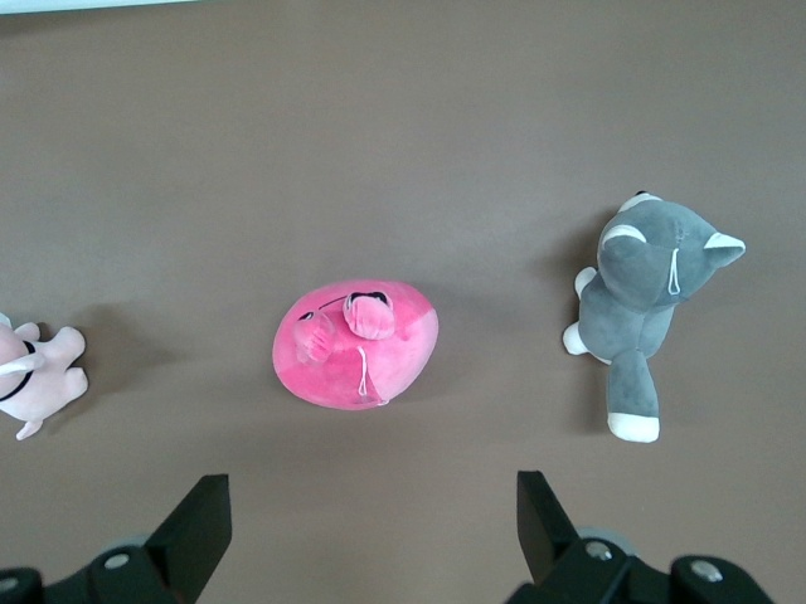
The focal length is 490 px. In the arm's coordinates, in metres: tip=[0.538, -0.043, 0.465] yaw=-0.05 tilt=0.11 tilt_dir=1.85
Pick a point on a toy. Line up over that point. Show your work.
Toy: at (354, 342)
Where the gripper would land: (404, 355)
Error right in the image: about -0.048 m
Error up in the image: about 0.018 m
Image right, in the arm's axes = (cos(yaw), sin(yaw)) = (cos(-0.05), sin(-0.05)) = (0.999, -0.050)
Image up, in the arm's axes = (-sin(yaw), cos(yaw)) = (0.050, 0.999)
Move = error right * image right + error up * image up = -0.048 * (0.999, -0.050) + 0.018 * (0.050, 0.999) = (-0.047, 0.020) m
New position = tip + move = (0.538, -0.043) + (-0.047, 0.020) = (0.491, -0.023) m
Length of the move = sqrt((-0.047)^2 + 0.020^2) = 0.051 m
Lined up before moving (within 0.02 m)? 0.051 >= 0.02, so no
